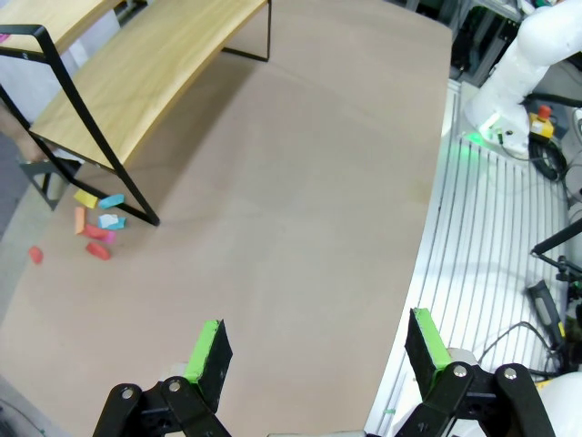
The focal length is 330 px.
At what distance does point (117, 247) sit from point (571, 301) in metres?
1.020

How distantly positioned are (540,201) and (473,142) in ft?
0.857

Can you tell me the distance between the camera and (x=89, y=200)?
48.9 cm

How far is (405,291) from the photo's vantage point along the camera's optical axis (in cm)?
47.5

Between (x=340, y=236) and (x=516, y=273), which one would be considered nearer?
(x=340, y=236)

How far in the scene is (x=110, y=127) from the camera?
0.358 meters

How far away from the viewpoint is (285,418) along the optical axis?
0.397 meters

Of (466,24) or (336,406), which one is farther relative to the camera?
(466,24)

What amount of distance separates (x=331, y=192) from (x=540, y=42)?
1.826ft

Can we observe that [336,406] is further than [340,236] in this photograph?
No

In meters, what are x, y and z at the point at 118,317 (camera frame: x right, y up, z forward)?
(-0.260, -0.136, 0.426)

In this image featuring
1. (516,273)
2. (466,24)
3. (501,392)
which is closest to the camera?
(501,392)

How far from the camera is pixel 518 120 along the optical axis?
0.710m

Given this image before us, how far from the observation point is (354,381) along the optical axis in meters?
0.422

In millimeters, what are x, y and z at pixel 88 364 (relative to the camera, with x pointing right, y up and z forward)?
(-308, -208, 394)

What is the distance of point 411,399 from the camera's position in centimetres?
53.4

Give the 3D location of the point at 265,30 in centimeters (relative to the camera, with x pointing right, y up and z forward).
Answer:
(-6.8, 45.3, 67.9)

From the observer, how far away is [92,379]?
0.387 metres

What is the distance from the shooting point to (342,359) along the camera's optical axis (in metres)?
0.434

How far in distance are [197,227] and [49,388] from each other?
1.205 feet

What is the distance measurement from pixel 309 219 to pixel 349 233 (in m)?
0.065

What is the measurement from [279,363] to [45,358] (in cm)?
37.8

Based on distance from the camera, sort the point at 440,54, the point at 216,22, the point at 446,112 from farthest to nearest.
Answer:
the point at 446,112, the point at 440,54, the point at 216,22
